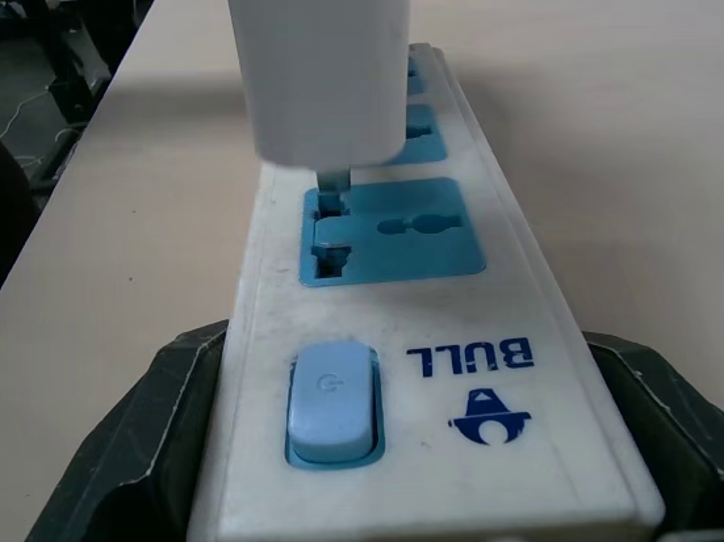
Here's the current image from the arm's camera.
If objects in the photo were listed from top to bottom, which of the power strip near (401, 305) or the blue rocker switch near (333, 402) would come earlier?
the power strip
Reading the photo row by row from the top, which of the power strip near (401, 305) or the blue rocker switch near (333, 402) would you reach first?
the power strip
